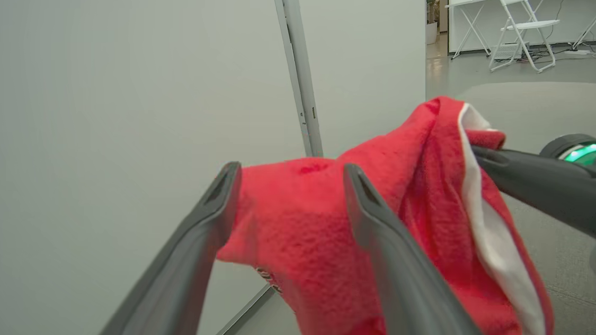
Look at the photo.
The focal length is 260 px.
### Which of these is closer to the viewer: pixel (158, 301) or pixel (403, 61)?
Pixel (158, 301).

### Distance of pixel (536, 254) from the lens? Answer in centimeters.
39.0cm.

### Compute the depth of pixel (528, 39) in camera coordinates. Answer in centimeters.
294.4cm.

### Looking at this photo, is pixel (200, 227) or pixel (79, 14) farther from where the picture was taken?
Pixel (79, 14).

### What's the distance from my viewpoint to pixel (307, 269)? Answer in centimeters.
11.3cm.

